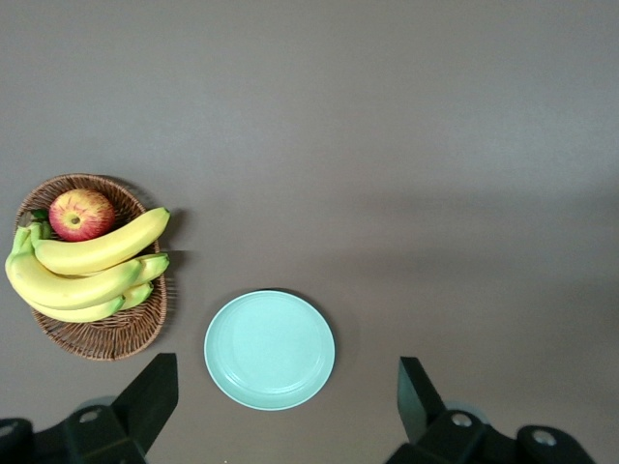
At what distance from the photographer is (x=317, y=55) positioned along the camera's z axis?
0.51 m

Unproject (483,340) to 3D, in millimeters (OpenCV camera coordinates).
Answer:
(271, 166, 593)

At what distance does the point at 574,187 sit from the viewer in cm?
54.8

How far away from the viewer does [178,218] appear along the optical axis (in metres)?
0.56

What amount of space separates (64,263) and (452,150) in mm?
546

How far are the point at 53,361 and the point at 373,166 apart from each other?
59.3cm

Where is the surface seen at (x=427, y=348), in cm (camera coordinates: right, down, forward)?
(18.2, 17.9, 59.5)

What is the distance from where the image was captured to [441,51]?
512mm

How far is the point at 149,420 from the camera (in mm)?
124

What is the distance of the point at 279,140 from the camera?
534 millimetres

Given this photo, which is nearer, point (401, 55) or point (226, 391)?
point (401, 55)

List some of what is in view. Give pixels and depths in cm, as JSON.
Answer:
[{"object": "plate", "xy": [271, 349], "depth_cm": 59.0}]

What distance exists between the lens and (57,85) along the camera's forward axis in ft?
1.70

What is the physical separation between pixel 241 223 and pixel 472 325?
1.288 feet

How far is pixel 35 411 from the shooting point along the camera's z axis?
618 millimetres

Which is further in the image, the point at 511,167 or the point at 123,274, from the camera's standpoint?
the point at 511,167

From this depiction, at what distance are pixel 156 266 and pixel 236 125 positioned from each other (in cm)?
22.6

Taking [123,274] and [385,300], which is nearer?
[123,274]
